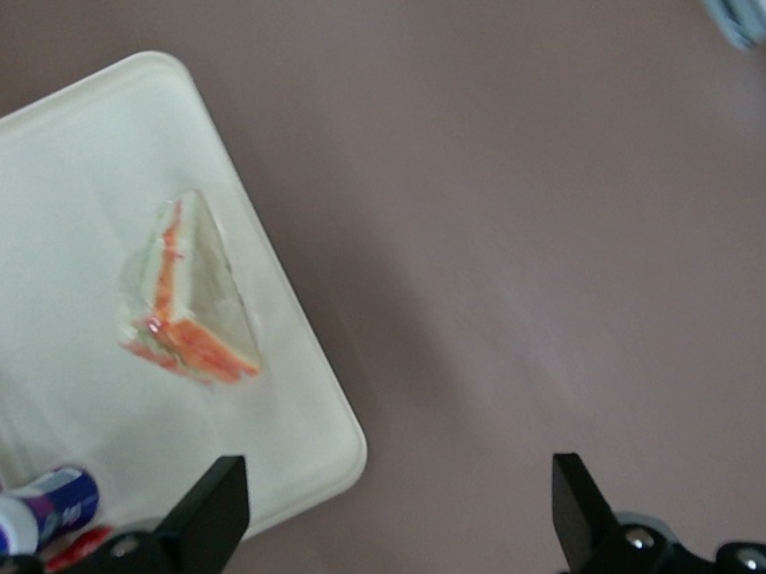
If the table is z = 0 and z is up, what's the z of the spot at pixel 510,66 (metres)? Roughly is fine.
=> 0.00 meters.
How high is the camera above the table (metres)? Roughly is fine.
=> 0.42 meters.
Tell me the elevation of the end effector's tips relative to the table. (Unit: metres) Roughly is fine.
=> 0.26 meters.
